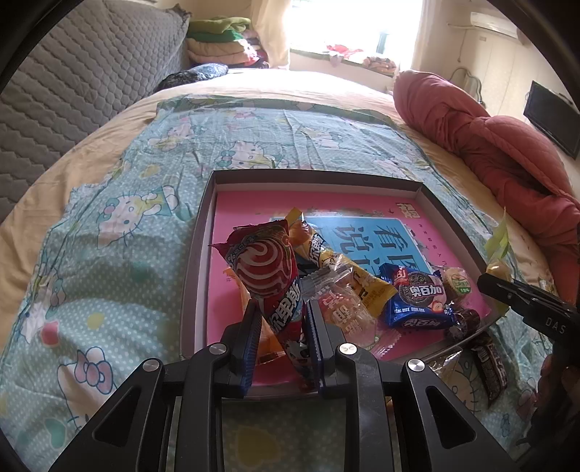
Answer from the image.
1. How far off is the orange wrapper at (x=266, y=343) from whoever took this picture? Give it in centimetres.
Approximately 12.7 centimetres.
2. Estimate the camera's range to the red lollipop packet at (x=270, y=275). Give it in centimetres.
Approximately 9.6 centimetres.
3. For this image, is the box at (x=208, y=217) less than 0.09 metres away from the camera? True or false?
False.
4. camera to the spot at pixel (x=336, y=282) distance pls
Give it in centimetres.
Approximately 15.1 centimetres.
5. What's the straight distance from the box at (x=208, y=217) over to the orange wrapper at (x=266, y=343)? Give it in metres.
Approximately 0.135 metres.
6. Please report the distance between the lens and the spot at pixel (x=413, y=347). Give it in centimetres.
Approximately 14.8 centimetres.
